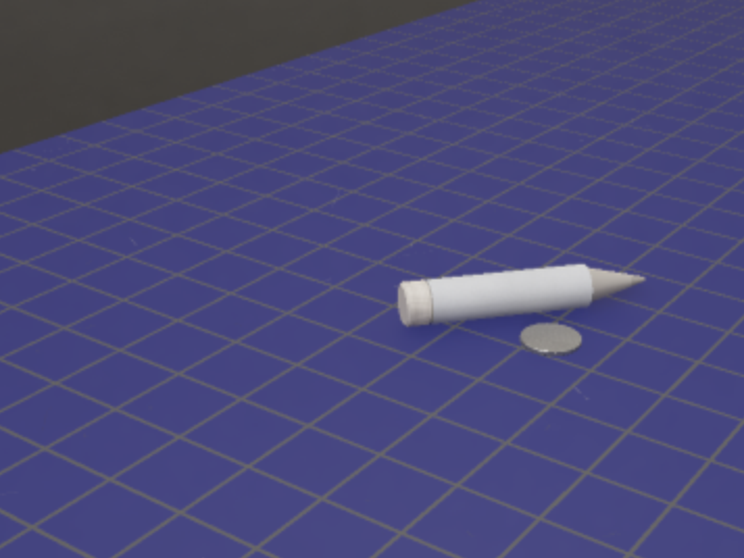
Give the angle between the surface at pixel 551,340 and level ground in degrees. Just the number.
1
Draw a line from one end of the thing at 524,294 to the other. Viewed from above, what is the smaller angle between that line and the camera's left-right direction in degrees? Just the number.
13
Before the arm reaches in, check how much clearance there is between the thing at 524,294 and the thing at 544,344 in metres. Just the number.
0.008
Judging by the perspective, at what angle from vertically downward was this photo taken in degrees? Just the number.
65
